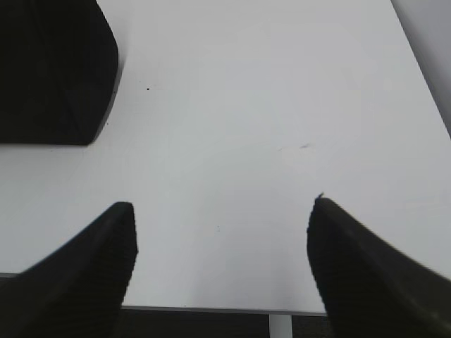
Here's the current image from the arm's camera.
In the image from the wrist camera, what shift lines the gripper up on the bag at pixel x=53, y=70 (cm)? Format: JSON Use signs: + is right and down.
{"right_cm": -15.7, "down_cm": -1.1}
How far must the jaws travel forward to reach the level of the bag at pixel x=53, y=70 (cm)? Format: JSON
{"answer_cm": 23.9}
